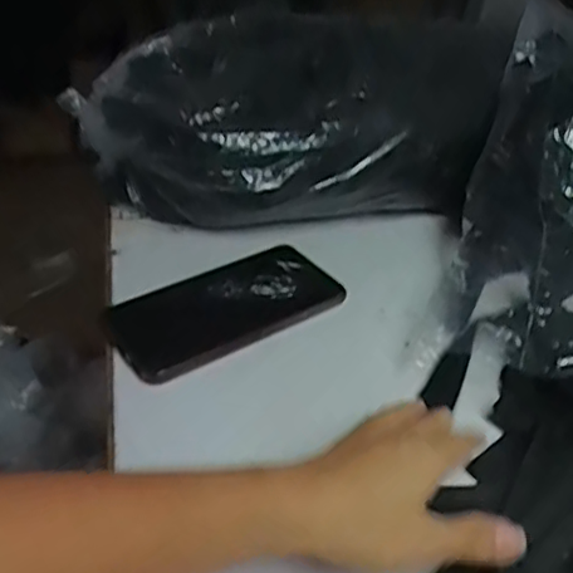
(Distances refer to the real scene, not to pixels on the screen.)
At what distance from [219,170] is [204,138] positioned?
0.083 feet

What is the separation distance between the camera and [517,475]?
388 millimetres

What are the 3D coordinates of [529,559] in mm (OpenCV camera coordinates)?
(119, 134, 345)

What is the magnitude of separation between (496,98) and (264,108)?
204 millimetres

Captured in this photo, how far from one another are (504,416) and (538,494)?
0.07 m

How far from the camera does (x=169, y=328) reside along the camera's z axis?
0.56 meters

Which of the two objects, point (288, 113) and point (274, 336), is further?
point (288, 113)

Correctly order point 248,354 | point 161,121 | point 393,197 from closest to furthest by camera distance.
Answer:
point 248,354 < point 161,121 < point 393,197

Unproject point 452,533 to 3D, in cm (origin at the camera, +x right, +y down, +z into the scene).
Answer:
(7.7, 11.4, 32.4)

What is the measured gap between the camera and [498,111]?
0.59 meters

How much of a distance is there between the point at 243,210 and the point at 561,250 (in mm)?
237

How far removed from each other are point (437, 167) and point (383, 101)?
0.235 ft

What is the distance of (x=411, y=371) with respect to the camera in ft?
1.53

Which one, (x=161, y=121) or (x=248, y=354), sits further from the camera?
(x=161, y=121)

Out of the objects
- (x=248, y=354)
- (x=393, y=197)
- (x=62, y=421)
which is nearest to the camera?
(x=248, y=354)

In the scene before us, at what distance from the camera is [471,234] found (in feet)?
1.72

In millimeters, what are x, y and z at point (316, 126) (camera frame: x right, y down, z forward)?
(23, -125, 553)

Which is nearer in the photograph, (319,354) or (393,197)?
(319,354)

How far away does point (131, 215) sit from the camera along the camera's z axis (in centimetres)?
59.7

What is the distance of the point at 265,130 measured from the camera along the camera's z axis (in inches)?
21.96

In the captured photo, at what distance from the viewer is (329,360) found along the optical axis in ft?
1.66

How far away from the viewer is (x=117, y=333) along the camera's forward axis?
0.51 m

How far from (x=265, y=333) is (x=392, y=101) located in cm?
24.1
